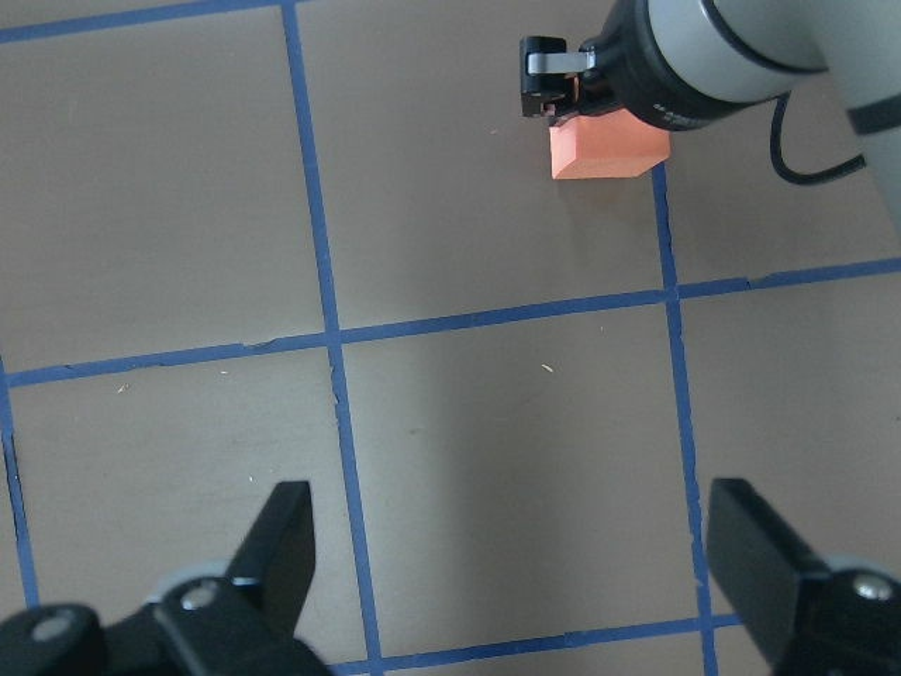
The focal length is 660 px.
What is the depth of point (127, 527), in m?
0.47
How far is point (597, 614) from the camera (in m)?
0.47
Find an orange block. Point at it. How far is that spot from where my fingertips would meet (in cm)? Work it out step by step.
Where the fingertips would meet: at (509, 495), depth ≈ 15.9 cm
Orange block: at (608, 147), depth ≈ 39.8 cm
Forward = object depth - fingertip depth = 39.8 - 15.9 = 23.9 cm
Right of the fingertips ≈ 7.7 cm
Down from the fingertips ≈ -15.3 cm
Total distance = √(forward² + right² + down²) = √(23.9² + 7.7² + (-15.3)²) = 29.4 cm
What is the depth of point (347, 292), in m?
0.47
